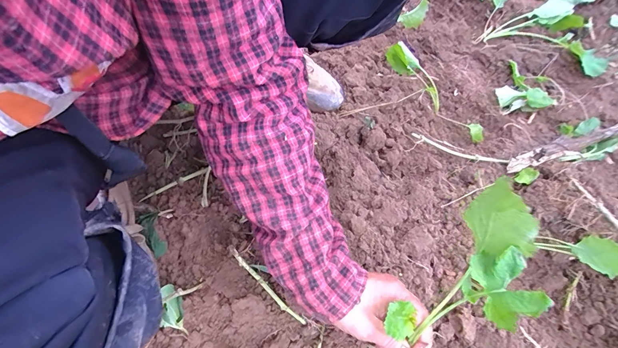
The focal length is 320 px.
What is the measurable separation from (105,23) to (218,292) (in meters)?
0.344

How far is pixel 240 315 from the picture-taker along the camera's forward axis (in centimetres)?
40.4

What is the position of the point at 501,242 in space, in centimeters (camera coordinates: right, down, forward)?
(16.0, 5.7, 26.6)

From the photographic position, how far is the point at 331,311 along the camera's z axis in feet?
1.006

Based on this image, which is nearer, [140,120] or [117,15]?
[117,15]

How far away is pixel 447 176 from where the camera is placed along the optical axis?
21.36 inches

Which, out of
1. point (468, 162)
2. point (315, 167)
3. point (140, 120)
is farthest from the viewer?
point (468, 162)

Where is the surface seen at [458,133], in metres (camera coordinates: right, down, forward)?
(0.292, -0.078, 0.626)

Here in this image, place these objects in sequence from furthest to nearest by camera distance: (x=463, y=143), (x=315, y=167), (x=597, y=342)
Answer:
(x=463, y=143)
(x=597, y=342)
(x=315, y=167)

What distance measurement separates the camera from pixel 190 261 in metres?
0.457

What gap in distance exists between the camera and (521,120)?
25.32 inches

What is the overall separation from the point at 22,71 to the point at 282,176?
0.636ft

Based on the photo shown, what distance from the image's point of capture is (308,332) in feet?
1.380

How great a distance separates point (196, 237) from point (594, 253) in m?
0.533

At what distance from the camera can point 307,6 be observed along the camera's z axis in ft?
0.854

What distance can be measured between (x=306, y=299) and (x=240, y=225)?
0.731 feet

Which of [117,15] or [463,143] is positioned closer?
[117,15]

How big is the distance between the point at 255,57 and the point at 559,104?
678mm

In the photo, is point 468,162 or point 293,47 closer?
point 293,47

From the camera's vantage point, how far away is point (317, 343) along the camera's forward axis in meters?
0.420

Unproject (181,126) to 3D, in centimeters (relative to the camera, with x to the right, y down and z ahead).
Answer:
(-20.1, -7.5, 50.7)

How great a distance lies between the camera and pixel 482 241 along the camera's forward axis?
0.282 m

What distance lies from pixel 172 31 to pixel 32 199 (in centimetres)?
12.6
